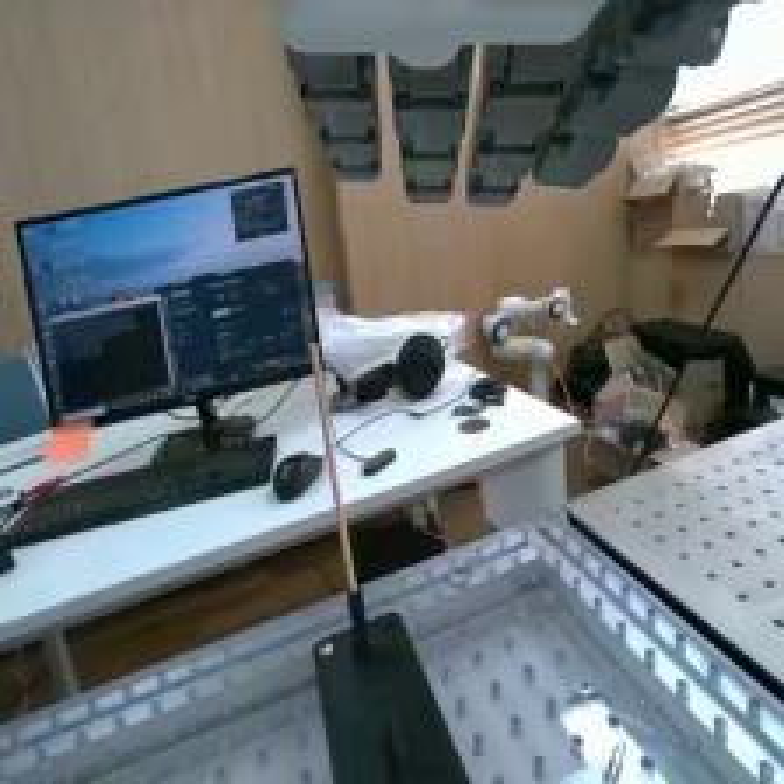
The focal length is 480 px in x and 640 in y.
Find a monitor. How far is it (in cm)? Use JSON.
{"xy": [173, 299], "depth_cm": 97.4}
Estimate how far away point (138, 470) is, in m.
0.923
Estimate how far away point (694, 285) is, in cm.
278.2
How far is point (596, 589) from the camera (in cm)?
37.4
